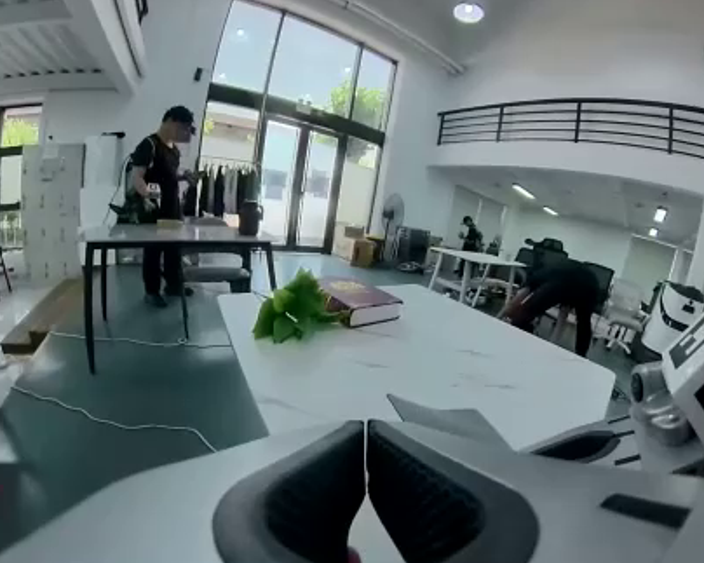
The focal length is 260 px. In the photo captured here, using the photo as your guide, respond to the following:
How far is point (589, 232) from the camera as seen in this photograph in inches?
164.55

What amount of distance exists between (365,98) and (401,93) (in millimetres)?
769

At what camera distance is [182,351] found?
1568mm

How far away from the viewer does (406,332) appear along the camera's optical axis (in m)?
0.578

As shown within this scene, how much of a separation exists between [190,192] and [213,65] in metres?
1.954

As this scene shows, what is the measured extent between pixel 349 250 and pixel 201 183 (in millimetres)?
2696

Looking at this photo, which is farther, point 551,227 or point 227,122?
point 551,227

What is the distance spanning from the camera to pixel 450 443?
0.075 meters

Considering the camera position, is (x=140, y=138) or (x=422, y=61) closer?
(x=140, y=138)

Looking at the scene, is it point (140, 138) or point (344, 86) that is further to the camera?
point (344, 86)

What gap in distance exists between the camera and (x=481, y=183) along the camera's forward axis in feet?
18.778

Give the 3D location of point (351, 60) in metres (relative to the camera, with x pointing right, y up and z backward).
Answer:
(-0.049, 4.255, -4.254)

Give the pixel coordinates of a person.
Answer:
(166, 199)

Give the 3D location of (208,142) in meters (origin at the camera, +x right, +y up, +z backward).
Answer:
(-2.213, 2.150, -3.560)

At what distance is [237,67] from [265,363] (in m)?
4.898

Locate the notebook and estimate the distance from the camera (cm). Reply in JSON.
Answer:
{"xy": [363, 300], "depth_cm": 59.8}

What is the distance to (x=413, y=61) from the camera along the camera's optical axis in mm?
4596

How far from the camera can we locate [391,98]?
4875 mm

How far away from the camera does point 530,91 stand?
3.666 metres
